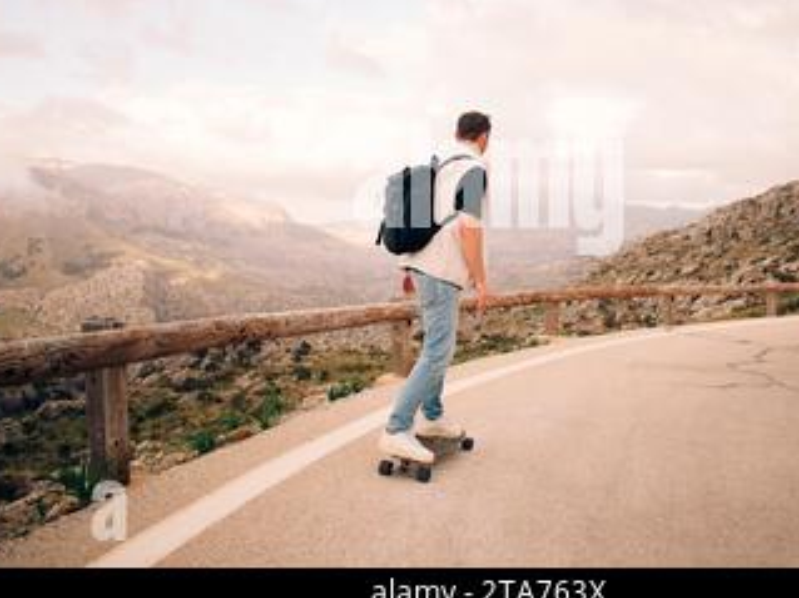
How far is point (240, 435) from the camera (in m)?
5.87
